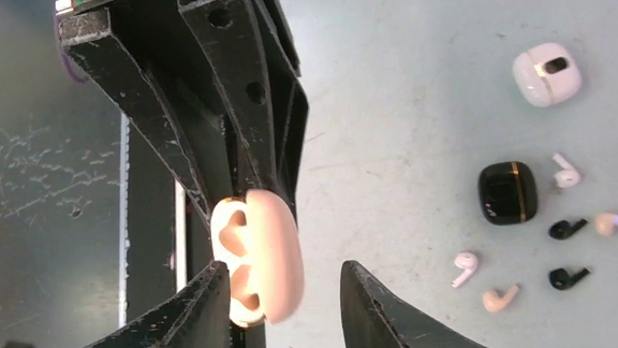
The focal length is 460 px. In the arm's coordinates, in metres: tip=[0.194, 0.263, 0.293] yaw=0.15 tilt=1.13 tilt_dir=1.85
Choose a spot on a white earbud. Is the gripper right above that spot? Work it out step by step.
White earbud: at (467, 261)
Going straight down, the gripper lands at: (304, 277)
Error right in the image ≈ 0.078 m
Error up in the image ≈ 0.032 m
Image right, in the arm's axes = (cos(yaw), sin(yaw)) = (cos(0.15), sin(0.15)) = (0.989, 0.149)
Image up, in the arm's axes = (-sin(yaw), cos(yaw)) = (-0.149, 0.989)
Move = error right × image right + error up × image up = 0.078 × (0.989, 0.149) + 0.032 × (-0.149, 0.989) = (0.072, 0.043) m
New position = tip + move = (0.194, 0.263) + (0.072, 0.043) = (0.266, 0.306) m
Distance to move = √(0.072² + 0.043²) = 0.084 m
Lined up (within 0.02 m)? 0.084 ≥ 0.02, so no
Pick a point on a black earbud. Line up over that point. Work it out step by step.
Black earbud: at (561, 230)
Going straight down, the gripper lands at: (304, 277)
Error right in the image ≈ 0.152 m
Error up in the image ≈ 0.053 m
Image right, in the arm's axes = (cos(yaw), sin(yaw)) = (cos(0.15), sin(0.15)) = (0.989, 0.149)
Image up, in the arm's axes = (-sin(yaw), cos(yaw)) = (-0.149, 0.989)
Move = error right × image right + error up × image up = 0.152 × (0.989, 0.149) + 0.053 × (-0.149, 0.989) = (0.142, 0.075) m
New position = tip + move = (0.194, 0.263) + (0.142, 0.075) = (0.336, 0.338) m
Distance to move = √(0.142² + 0.075²) = 0.161 m
Lined up to begin with (within 0.02 m)? 0.161 ≥ 0.02, so no
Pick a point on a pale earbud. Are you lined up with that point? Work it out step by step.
Pale earbud: at (608, 219)
Going straight down, the gripper lands at: (304, 277)
Error right in the image ≈ 0.186 m
Error up in the image ≈ 0.060 m
Image right, in the arm's axes = (cos(yaw), sin(yaw)) = (cos(0.15), sin(0.15)) = (0.989, 0.149)
Image up, in the arm's axes = (-sin(yaw), cos(yaw)) = (-0.149, 0.989)
Move = error right × image right + error up × image up = 0.186 × (0.989, 0.149) + 0.060 × (-0.149, 0.989) = (0.175, 0.087) m
New position = tip + move = (0.194, 0.263) + (0.175, 0.087) = (0.369, 0.350) m
Distance to move = √(0.175² + 0.087²) = 0.195 m
Lined up (within 0.02 m)? 0.195 ≥ 0.02, so no
